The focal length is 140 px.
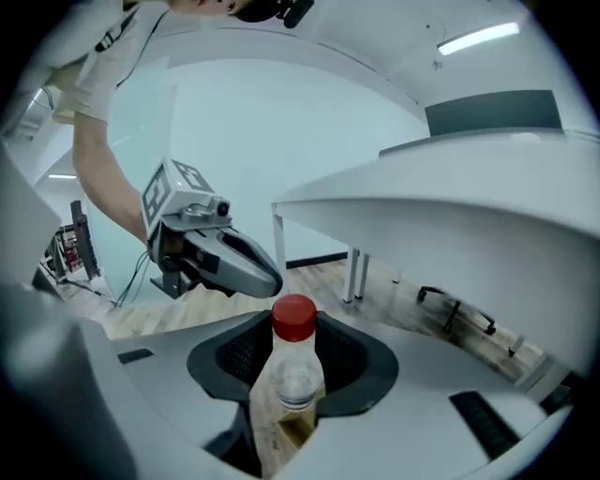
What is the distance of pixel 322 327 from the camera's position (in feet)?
0.278

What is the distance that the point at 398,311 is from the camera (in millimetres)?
836

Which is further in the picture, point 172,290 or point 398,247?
point 172,290

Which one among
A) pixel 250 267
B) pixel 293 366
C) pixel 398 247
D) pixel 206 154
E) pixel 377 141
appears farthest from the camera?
pixel 377 141

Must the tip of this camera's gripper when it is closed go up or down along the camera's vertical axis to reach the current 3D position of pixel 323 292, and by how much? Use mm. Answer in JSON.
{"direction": "down", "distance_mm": 372}

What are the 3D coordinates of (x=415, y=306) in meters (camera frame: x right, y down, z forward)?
(0.898, 0.486, 0.853)

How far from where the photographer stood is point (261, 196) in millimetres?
1331

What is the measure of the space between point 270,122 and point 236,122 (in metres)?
0.330

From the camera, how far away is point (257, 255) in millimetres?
168

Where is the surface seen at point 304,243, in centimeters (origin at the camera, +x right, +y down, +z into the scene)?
(6.7, 0.9, 160.3)

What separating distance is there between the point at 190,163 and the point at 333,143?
1497 mm

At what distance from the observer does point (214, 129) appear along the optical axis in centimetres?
102.4

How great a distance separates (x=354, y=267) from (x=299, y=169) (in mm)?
1094

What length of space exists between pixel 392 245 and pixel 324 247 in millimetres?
1638

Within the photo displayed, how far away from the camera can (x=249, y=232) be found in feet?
4.561

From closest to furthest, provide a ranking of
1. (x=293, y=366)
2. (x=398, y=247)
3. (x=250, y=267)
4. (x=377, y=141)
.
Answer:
(x=398, y=247), (x=250, y=267), (x=293, y=366), (x=377, y=141)

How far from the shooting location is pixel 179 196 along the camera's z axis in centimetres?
11.7

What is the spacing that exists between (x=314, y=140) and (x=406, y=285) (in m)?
1.735

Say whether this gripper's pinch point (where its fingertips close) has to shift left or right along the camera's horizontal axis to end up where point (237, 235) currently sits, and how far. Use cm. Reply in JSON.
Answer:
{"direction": "left", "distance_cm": 7.5}

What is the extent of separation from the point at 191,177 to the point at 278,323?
20.0 cm

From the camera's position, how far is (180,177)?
0.419ft

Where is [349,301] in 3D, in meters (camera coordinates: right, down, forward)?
(0.388, 0.449, 1.006)

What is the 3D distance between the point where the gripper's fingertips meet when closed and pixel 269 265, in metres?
0.062

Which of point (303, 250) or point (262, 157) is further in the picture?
point (303, 250)

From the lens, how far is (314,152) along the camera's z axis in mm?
1368

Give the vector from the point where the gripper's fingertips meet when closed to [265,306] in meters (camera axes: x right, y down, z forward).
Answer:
(-0.240, 0.431, 0.911)
